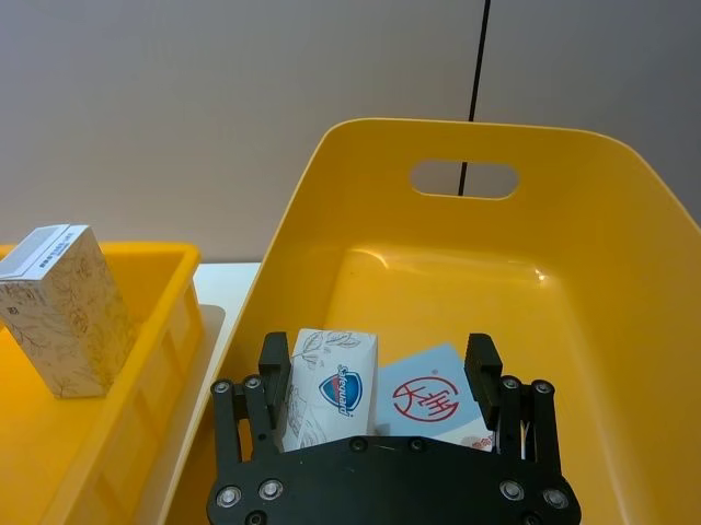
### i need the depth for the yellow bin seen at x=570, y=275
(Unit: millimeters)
308 millimeters

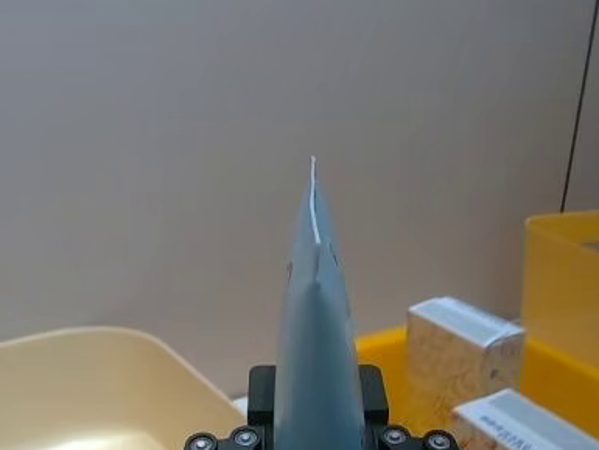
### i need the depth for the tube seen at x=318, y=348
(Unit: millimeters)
133 millimeters

